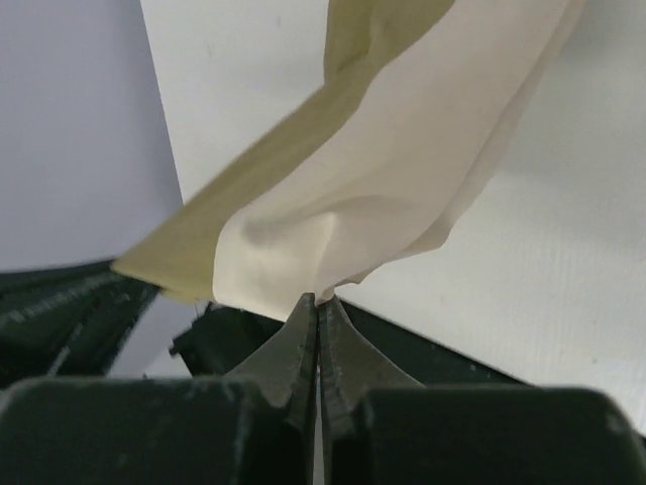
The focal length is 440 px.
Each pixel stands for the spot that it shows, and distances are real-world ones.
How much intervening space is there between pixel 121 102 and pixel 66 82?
7.3 centimetres

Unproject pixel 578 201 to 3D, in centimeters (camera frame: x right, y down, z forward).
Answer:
(15.3, -2.5, 25.9)

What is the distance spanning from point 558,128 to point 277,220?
0.187 meters

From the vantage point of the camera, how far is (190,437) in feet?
0.099

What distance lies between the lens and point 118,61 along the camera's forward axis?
597mm

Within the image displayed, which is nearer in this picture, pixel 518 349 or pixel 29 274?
pixel 29 274

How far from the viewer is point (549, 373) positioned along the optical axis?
0.312 m

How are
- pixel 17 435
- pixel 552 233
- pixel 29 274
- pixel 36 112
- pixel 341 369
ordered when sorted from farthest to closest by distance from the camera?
1. pixel 36 112
2. pixel 552 233
3. pixel 29 274
4. pixel 341 369
5. pixel 17 435

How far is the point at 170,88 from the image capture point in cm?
58.5

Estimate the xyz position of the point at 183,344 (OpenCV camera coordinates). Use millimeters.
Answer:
(-151, 109, 466)

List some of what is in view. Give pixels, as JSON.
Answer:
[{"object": "underwear", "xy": [380, 192]}]

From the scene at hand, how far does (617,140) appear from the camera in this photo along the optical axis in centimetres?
23.5

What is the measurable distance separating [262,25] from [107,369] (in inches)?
13.19

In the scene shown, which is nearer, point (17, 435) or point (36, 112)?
point (17, 435)

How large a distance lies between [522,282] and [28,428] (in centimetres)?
31.7

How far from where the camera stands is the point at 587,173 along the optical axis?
25.1 centimetres

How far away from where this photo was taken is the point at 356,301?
1.461 feet

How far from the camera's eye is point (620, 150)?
0.771ft
